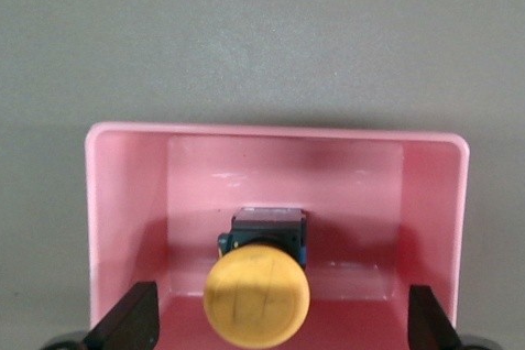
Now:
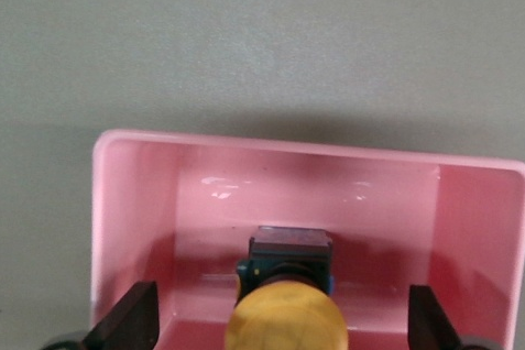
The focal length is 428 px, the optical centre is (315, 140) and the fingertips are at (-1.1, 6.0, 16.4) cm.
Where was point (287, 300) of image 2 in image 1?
[253, 260]
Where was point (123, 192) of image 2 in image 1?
[114, 177]
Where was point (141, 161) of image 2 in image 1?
[129, 150]
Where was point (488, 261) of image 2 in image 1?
[438, 227]
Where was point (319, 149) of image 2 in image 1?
[290, 131]
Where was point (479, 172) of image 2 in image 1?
[429, 147]
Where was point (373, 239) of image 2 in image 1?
[347, 216]
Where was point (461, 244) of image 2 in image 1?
[420, 215]
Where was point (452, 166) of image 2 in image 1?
[407, 142]
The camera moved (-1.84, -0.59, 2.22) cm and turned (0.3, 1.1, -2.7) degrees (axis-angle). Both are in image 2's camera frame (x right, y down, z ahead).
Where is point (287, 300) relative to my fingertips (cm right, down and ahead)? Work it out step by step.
Same point in image 1: (253, 260)
Lens distortion: small
Corrected for the turn = (253, 260) rotated by (-0.3, -1.1, 2.7) degrees = (239, 260)
Shift in x = 239 − 287 = -48 px
Pixels from centre = 239 − 315 = -76 px
Depth = (focal length × move right − pixels from centre × move ahead) ÷ shift = (428 × (-1.84) − (-76) × 2.22) ÷ (-48) = (-787.52 − (-168.72)) ÷ (-48) = -618.8 ÷ (-48) = 12.9 cm
Right of the camera = (x − centre x) × depth ÷ focal length = (287 − 315) × 12.9 ÷ 428 = -0.8 cm
Down from the camera = (y − centre y) × depth ÷ focal length = (300 − 140) × 12.9 ÷ 428 = 4.8 cm
From the fingertips = (right, down, depth) − fingertips = (-0.8, 4.8, 12.9) − (-1.1, 6.0, 16.4) = (0.3, -1.2, -3.5) cm
Would the fingertips close on that exact spot? maybe
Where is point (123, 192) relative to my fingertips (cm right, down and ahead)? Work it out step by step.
Same point in image 1: (114, 177)
Lens distortion: small
Corrected for the turn = (114, 177) rotated by (-0.3, -1.1, 2.7) degrees = (102, 170)
Shift in y = 170 − 192 = -22 px
Pixels from centre = 170 − 140 = 30 px
Depth = (focal length × move down − pixels from centre × move ahead) ÷ shift = (428 × (-0.59) − 30 × 2.22) ÷ (-22) = (-252.52 − 66.6) ÷ (-22) = -319.12 ÷ (-22) = 14.5 cm
Right of the camera = (x − centre x) × depth ÷ focal length = (123 − 315) × 14.5 ÷ 428 = -6.5 cm
Down from the camera = (y − centre y) × depth ÷ focal length = (192 − 140) × 14.5 ÷ 428 = 1.8 cm
From the fingertips = (right, down, depth) − fingertips = (-6.5, 1.8, 14.5) − (-1.1, 6.0, 16.4) = (-5.4, -4.2, -1.9) cm
Would the fingertips close on that exact spot? no
